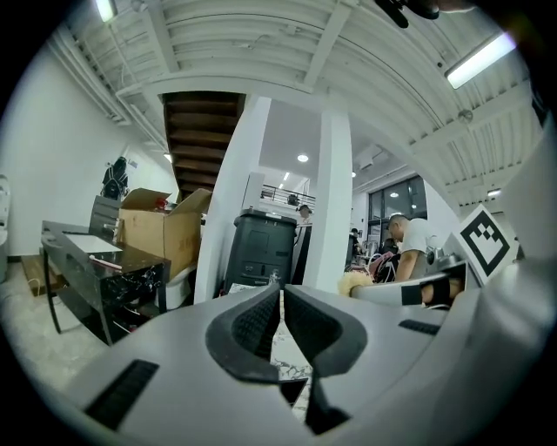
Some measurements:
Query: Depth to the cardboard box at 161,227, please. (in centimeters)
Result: 64.5
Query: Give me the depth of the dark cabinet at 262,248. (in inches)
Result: 41.9
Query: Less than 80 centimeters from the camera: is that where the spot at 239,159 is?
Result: No.
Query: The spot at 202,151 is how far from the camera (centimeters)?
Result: 184.6
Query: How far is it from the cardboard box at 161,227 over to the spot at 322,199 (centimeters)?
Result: 113.9
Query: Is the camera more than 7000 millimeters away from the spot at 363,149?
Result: No.
